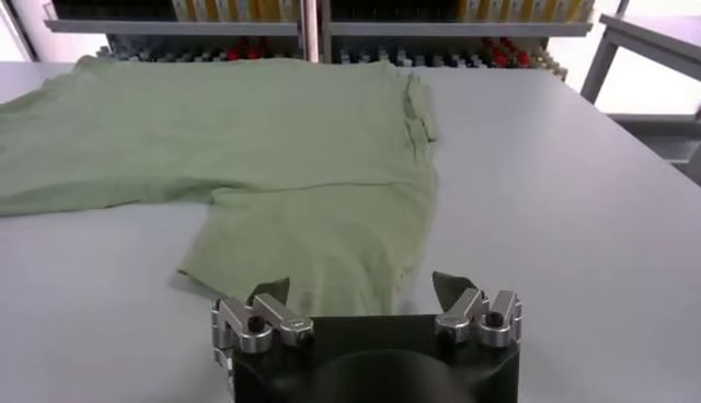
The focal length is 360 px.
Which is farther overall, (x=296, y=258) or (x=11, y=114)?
(x=11, y=114)

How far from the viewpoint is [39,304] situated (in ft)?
0.789

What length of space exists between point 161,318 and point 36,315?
0.081m

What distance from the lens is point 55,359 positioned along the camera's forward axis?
211 mm

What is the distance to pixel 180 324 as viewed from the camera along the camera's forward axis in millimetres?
229

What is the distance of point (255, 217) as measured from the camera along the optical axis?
31.4 cm

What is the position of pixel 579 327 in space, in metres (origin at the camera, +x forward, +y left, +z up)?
(0.232, -0.145, -0.079)

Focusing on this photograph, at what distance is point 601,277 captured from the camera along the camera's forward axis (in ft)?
0.871

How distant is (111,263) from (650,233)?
432 millimetres

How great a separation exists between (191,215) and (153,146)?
0.150 m

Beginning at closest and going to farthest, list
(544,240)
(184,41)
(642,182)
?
(544,240), (642,182), (184,41)

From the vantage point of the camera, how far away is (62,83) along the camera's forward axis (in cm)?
56.1

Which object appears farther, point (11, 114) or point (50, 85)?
point (50, 85)

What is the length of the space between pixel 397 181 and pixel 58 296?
0.928ft

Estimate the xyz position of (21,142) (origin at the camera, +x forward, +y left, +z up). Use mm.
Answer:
(417, 385, 73)

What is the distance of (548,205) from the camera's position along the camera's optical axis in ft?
1.092

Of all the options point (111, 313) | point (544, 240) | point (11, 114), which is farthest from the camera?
point (11, 114)

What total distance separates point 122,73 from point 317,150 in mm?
422

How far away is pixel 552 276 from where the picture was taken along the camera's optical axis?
266 mm

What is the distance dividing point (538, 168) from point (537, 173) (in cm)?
1.1

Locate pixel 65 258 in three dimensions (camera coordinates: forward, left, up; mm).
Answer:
(273, 220, -40)

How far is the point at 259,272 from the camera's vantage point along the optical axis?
0.261 meters

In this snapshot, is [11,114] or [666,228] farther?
[11,114]
